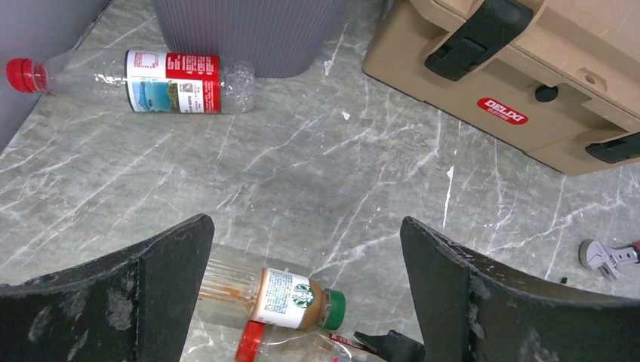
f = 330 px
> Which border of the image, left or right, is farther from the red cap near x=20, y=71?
right
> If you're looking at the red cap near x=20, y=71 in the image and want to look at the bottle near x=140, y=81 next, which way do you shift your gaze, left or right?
right
